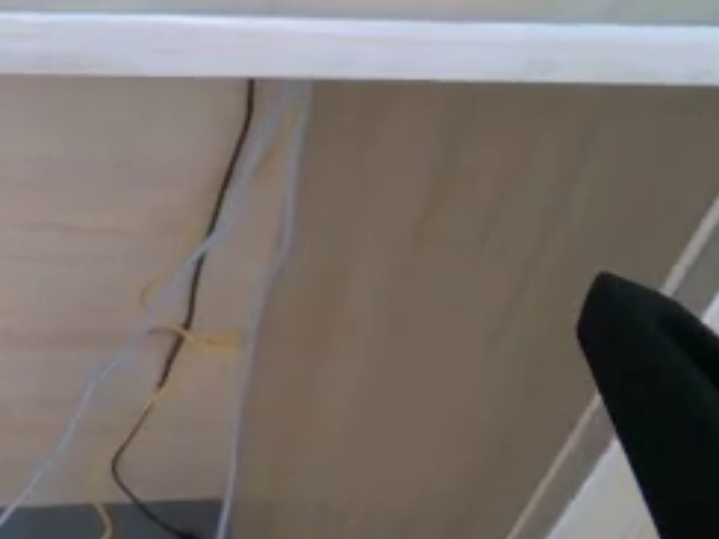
Weighing the spot at (525, 198) against the spot at (66, 313) for camera distance, the nearer is the spot at (525, 198).
Weighing the spot at (78, 304) against the spot at (42, 110) for camera distance, the nearer is the spot at (42, 110).
By my estimate, the spot at (419, 316) is 63.0 cm from the camera.
The distance between the lens and the spot at (481, 201) is 55.3 cm.
